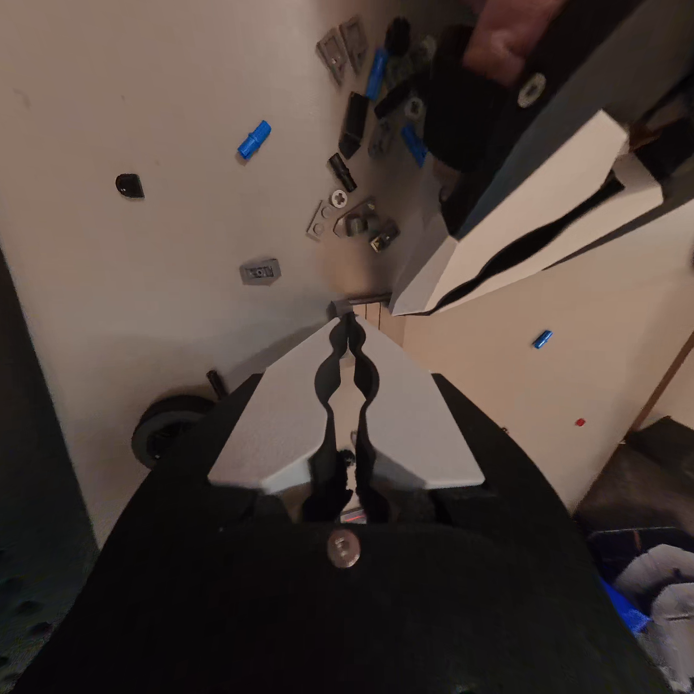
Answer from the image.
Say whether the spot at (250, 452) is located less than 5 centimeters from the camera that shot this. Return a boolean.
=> false
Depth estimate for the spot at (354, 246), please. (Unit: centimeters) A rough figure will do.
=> Estimated at 15 centimeters.
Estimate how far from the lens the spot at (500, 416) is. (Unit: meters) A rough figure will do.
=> 0.25 meters.
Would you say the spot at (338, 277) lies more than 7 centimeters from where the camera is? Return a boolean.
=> true
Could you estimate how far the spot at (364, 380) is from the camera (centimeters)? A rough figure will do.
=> I'd say 10 centimeters.
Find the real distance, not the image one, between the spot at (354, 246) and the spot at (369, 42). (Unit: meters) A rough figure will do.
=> approx 0.08 meters
